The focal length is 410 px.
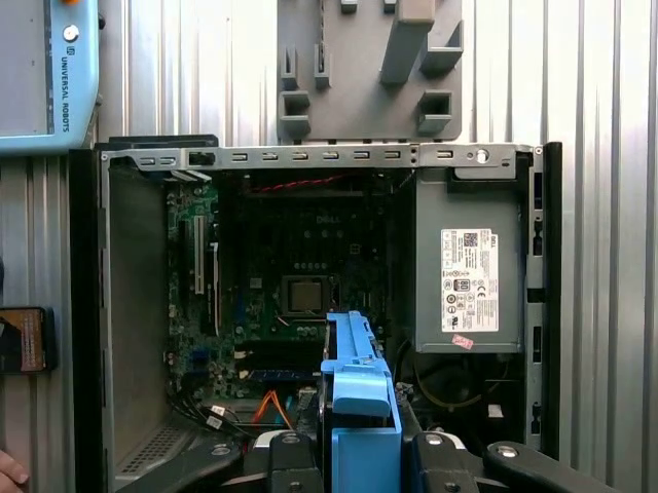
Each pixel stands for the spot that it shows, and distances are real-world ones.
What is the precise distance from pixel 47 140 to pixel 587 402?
66.3 cm

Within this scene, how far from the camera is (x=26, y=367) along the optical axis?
18.38 inches

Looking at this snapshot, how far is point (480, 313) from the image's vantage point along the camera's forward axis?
0.305 metres

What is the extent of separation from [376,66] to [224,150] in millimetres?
244

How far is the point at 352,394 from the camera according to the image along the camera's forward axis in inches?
4.86

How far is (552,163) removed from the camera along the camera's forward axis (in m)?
0.287

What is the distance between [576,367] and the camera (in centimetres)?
45.4

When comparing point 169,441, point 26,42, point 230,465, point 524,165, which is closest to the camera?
point 230,465

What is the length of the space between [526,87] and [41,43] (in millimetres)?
534

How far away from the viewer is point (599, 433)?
45.4 centimetres

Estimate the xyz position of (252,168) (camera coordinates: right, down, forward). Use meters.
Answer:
(-0.055, -0.059, 0.294)

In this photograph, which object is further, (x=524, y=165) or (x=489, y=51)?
(x=489, y=51)

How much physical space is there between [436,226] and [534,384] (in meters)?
0.136

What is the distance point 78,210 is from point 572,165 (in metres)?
0.486

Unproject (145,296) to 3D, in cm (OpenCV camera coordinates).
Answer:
(-18.2, 4.5, 40.1)

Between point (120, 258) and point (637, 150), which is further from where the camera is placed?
point (637, 150)

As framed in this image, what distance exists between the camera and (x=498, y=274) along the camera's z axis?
30.3 cm

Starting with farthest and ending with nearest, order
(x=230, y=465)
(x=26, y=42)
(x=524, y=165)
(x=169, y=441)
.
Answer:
(x=26, y=42)
(x=169, y=441)
(x=524, y=165)
(x=230, y=465)

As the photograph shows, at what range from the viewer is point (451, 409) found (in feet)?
1.312

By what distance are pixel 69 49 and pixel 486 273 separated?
473 mm

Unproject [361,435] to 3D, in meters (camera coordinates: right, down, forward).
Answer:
(0.010, 0.055, 0.120)

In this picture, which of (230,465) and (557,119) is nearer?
(230,465)

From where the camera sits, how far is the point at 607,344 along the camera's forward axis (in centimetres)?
45.2
